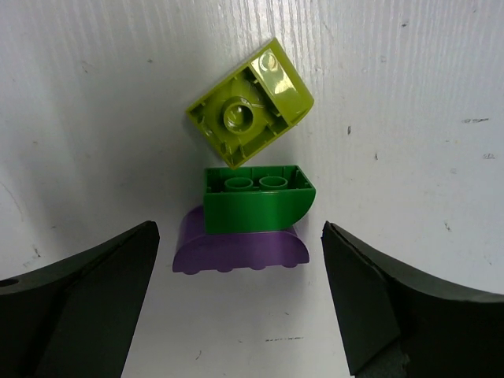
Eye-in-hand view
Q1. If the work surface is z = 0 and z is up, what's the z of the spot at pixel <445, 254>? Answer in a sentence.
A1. Relative to the work surface, the height of the spot at pixel <445, 254> is 0.0 cm.

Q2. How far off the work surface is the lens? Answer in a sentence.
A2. The camera is 14.6 cm above the work surface.

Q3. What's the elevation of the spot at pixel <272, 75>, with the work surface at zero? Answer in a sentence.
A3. Measured up from the work surface, the spot at pixel <272, 75> is at 2.0 cm.

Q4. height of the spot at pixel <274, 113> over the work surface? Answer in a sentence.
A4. The spot at pixel <274, 113> is 2.1 cm above the work surface.

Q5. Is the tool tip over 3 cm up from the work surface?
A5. No.

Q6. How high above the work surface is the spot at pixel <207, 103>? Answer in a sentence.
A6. The spot at pixel <207, 103> is 2.0 cm above the work surface.

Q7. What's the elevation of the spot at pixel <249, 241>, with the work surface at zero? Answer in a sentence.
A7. Relative to the work surface, the height of the spot at pixel <249, 241> is 3.0 cm.

